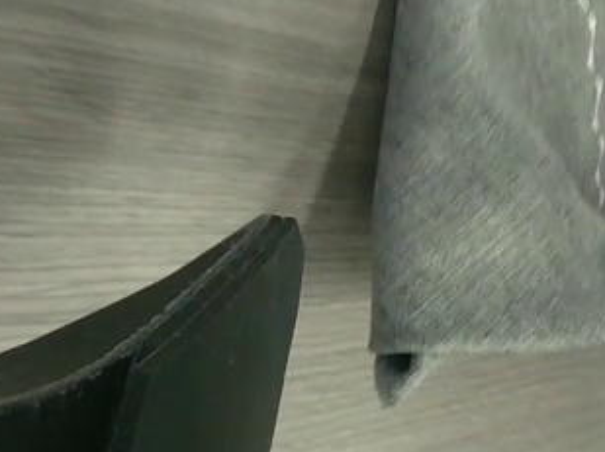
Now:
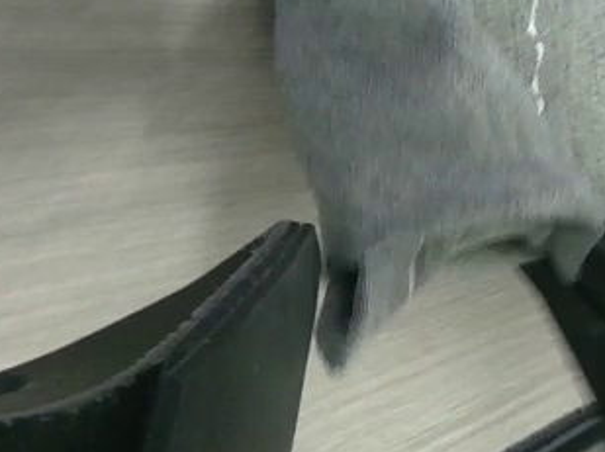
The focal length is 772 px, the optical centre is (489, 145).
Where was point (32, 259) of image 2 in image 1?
hidden
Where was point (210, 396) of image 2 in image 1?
on the gripper
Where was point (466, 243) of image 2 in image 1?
moved
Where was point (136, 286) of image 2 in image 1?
hidden
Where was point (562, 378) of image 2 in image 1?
out of view
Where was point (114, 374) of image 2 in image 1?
on the gripper
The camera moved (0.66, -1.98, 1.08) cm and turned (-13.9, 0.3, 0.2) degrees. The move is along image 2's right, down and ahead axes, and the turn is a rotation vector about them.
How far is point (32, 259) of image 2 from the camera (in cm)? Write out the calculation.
Match in image 1: hidden, so can't triangulate
Depth ≈ 16.5 cm
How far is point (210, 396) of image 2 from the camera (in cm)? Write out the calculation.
Match in image 1: it moves with the camera, so can't triangulate
Depth ≈ 9.0 cm
